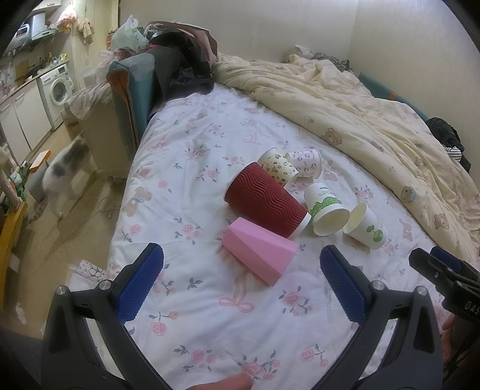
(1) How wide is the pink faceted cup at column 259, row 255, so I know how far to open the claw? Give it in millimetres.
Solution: About 59 millimetres across.
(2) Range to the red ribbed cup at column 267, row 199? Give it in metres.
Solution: 0.275 metres from the camera.
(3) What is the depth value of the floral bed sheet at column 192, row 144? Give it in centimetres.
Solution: Approximately 43.0 centimetres.
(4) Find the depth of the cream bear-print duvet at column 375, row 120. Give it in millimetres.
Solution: Maybe 628 millimetres.
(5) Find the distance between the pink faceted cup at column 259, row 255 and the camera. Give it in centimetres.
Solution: 22.5 centimetres or so.
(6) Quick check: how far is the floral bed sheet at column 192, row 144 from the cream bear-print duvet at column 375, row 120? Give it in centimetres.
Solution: Roughly 78.3 centimetres.
